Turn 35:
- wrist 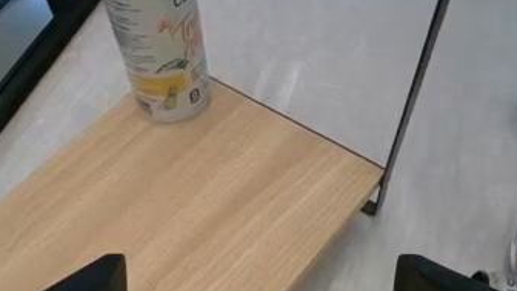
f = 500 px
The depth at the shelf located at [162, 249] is 29.9 centimeters.
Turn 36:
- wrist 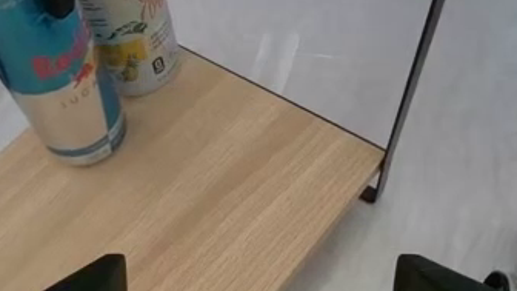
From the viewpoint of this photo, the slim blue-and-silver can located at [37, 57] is 23.0 centimeters away.
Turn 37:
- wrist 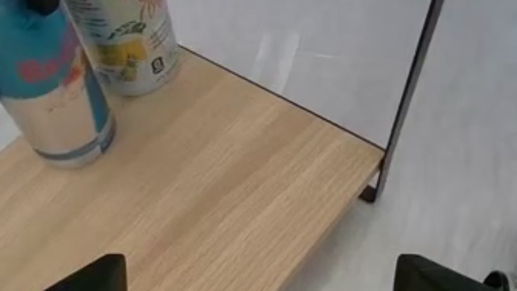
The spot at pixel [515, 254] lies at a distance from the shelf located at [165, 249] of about 20.2 centimeters.
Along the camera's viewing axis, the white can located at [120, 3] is 27.0 centimeters out.
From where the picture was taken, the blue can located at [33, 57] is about 23.1 centimeters away.
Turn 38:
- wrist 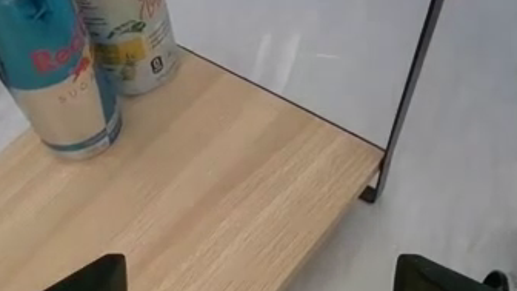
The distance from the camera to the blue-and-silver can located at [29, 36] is 22.3 centimeters.
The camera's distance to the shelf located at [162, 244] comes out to 25.9 centimeters.
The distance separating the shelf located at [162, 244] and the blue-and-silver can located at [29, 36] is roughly 12.2 centimeters.
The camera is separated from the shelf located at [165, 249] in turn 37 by 25.7 centimeters.
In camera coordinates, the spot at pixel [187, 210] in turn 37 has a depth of 27.1 centimeters.
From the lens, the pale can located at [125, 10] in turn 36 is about 27.3 centimeters away.
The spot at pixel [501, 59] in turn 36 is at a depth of 39.5 centimeters.
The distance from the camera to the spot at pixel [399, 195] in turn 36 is 32.8 centimeters.
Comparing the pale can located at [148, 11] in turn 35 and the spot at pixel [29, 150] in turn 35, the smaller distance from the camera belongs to the pale can located at [148, 11] in turn 35.
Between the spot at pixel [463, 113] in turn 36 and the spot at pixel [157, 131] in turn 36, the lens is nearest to the spot at pixel [157, 131] in turn 36.
